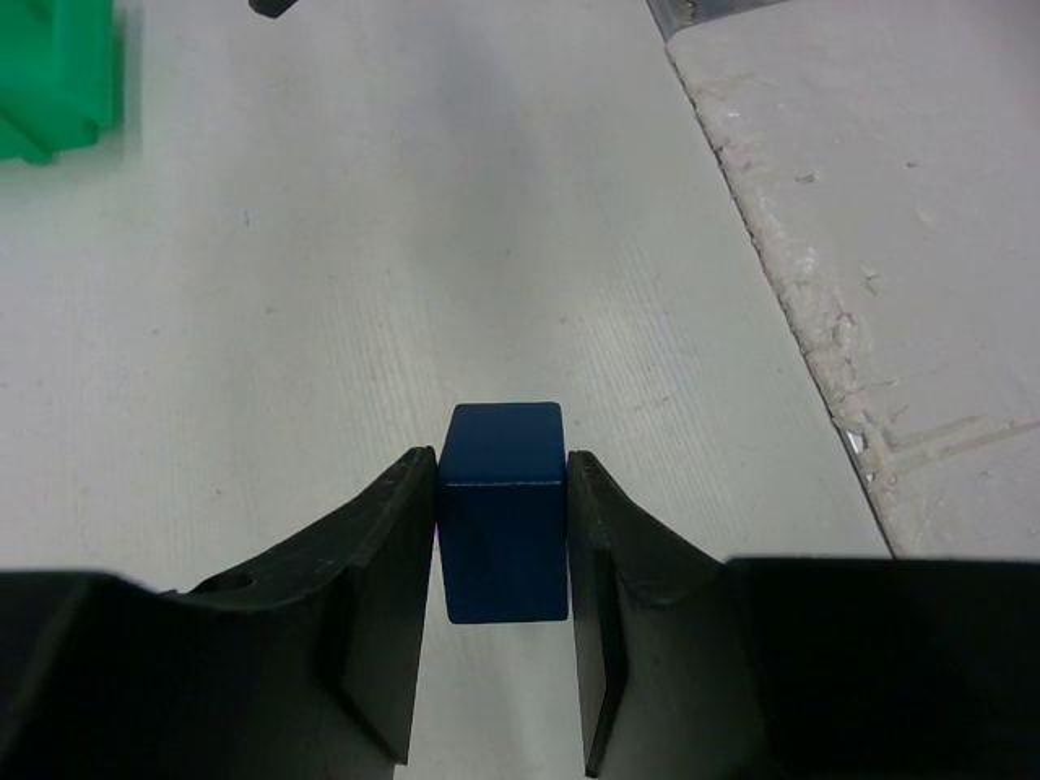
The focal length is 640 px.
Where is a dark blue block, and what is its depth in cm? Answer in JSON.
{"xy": [506, 507], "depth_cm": 14.2}
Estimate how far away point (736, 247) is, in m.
0.347
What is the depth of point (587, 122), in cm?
37.7
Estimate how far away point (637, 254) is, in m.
0.349
